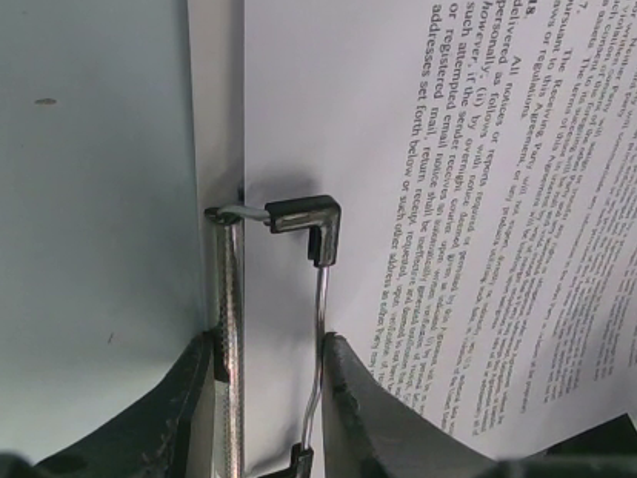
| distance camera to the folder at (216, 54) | 111 millimetres. |
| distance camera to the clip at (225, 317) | 137 millimetres. |
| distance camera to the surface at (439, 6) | 136 millimetres. |
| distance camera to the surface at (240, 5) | 109 millimetres. |
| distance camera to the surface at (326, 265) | 150 millimetres. |
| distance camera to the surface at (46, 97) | 97 millimetres. |
